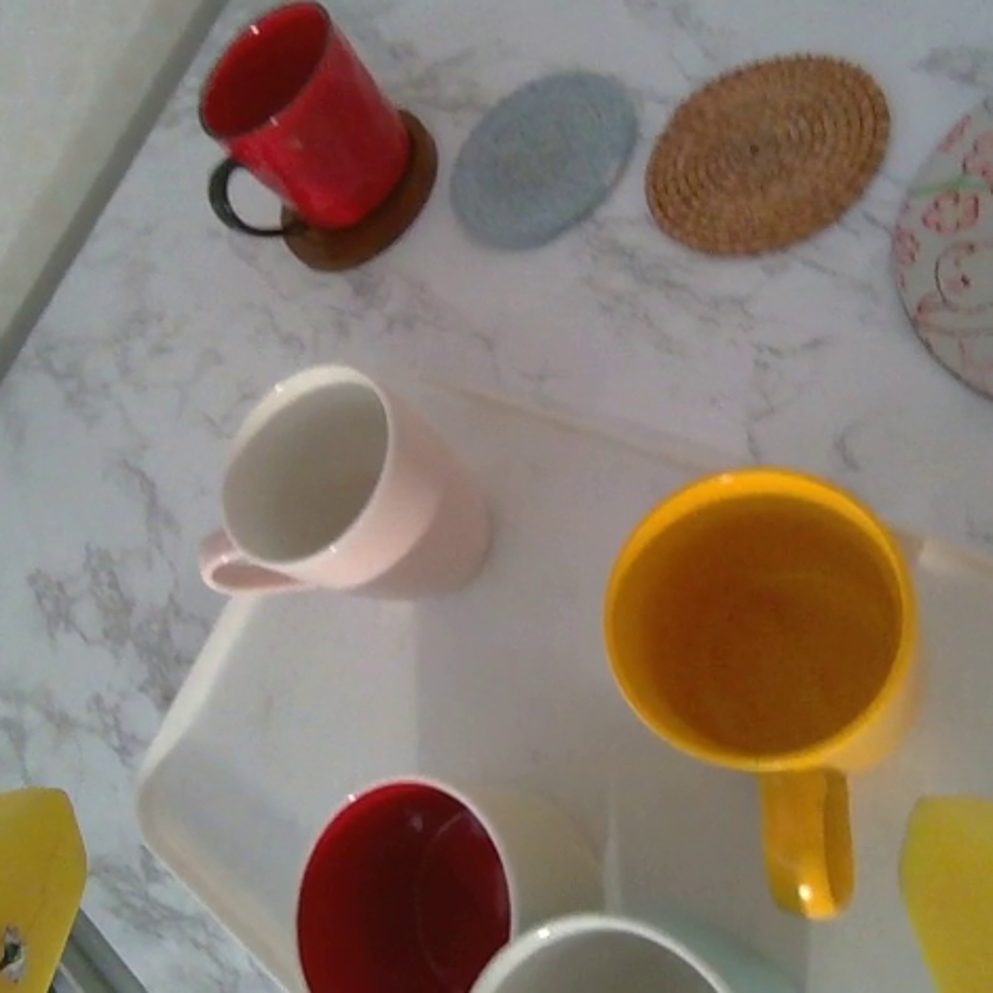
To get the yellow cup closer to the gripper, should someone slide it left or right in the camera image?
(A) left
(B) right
(A) left
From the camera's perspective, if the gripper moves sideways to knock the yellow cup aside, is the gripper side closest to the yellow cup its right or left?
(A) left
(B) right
(B) right
